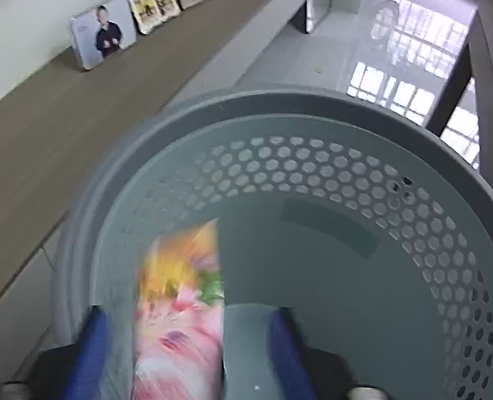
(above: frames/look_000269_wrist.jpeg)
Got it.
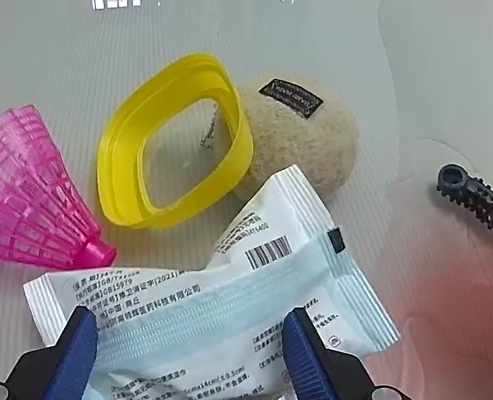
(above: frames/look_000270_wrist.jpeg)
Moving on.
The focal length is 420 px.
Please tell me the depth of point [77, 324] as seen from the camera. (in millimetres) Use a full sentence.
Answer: The camera is separated from point [77, 324] by 101 millimetres.
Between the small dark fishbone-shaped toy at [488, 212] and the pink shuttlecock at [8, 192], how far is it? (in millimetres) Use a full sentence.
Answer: The pink shuttlecock at [8, 192] and the small dark fishbone-shaped toy at [488, 212] sit about 220 millimetres from each other.
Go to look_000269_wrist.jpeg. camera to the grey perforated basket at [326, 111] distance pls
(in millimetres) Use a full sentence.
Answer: The grey perforated basket at [326, 111] lies at roughly 273 millimetres from the camera.
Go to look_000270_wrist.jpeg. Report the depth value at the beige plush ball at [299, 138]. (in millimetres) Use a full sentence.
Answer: The distance from the camera to the beige plush ball at [299, 138] is 157 millimetres.
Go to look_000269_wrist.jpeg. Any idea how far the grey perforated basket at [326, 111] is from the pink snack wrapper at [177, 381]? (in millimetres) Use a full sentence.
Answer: The distance of the grey perforated basket at [326, 111] from the pink snack wrapper at [177, 381] is about 210 millimetres.
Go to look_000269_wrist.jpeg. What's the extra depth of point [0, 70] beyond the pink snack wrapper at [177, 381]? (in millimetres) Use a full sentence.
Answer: Point [0, 70] sits deeper in the scene than the pink snack wrapper at [177, 381], by 565 millimetres.
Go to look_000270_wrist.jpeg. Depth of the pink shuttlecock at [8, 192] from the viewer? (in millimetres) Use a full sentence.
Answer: The estimated depth of the pink shuttlecock at [8, 192] from the camera is 127 millimetres.
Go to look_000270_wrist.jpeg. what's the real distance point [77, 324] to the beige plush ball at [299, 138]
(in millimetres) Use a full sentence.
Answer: The distance from point [77, 324] to the beige plush ball at [299, 138] is 102 millimetres.
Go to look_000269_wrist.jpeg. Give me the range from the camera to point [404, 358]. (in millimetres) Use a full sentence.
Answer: From the look of it, point [404, 358] is 298 millimetres from the camera.
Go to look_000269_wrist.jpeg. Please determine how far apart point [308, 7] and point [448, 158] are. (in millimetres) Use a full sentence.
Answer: A straight line from point [308, 7] to point [448, 158] would be 1748 millimetres long.
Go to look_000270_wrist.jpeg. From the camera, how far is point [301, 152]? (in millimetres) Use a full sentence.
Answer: From the look of it, point [301, 152] is 156 millimetres from the camera.
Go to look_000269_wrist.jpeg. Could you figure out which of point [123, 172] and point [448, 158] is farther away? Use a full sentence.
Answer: Of point [123, 172] and point [448, 158], the camera is farther from point [448, 158].
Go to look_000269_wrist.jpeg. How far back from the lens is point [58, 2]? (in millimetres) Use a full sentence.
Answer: The distance between the lens and point [58, 2] is 743 millimetres.
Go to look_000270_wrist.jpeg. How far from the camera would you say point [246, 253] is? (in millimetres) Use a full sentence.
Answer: In camera coordinates, point [246, 253] has a depth of 125 millimetres.
